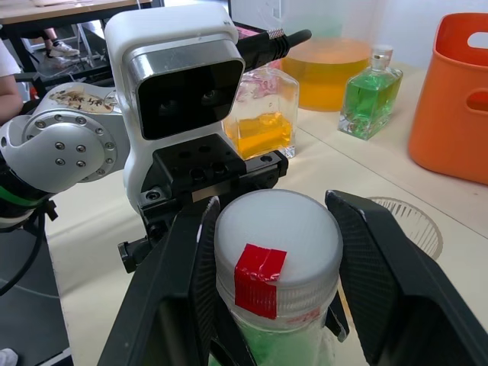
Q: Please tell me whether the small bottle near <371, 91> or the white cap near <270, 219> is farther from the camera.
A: The small bottle.
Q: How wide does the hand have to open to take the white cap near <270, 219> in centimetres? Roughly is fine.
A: About 3 centimetres.
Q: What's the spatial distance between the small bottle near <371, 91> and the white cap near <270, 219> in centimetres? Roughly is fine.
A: About 42 centimetres.
